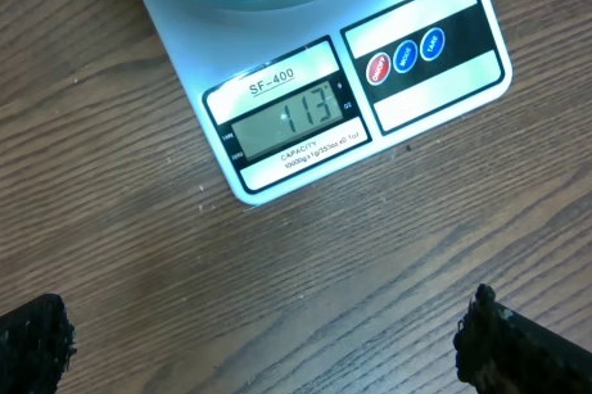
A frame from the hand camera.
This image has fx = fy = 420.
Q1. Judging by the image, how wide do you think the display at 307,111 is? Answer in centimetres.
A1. 1.9 centimeters

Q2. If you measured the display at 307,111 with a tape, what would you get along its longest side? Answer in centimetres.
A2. 5.2 centimeters

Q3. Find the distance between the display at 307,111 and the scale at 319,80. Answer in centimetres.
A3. 1.6 centimeters

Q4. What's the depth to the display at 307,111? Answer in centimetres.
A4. 20.5 centimeters

